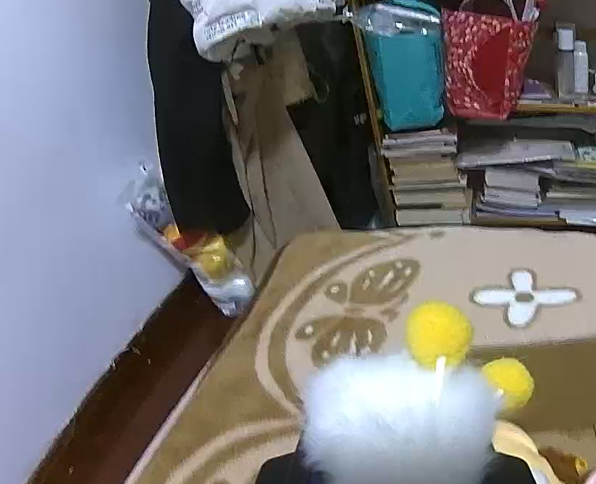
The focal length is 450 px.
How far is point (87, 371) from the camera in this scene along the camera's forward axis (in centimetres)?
109.7

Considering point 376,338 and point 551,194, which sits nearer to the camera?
point 376,338

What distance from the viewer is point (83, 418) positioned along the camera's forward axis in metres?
1.038

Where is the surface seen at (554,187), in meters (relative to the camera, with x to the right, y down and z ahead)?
(0.679, -0.168, 1.062)

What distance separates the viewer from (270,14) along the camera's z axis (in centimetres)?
74.9

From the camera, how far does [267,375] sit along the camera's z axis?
0.468 meters

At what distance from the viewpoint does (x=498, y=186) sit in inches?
43.28

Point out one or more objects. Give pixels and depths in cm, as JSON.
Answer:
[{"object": "fluffy white plush toy", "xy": [396, 441], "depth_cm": 8.5}]

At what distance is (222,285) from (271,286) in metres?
0.675

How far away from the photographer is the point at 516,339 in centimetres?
38.3

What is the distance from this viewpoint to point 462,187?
113.6 cm

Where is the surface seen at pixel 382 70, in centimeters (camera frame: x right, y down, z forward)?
(18.3, -41.1, 100.2)

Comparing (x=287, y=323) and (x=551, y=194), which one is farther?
(x=551, y=194)

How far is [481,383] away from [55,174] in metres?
1.144

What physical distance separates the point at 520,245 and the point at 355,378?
0.498m

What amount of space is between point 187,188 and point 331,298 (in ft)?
2.160

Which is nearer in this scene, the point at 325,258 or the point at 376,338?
the point at 376,338

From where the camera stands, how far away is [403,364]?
0.097m
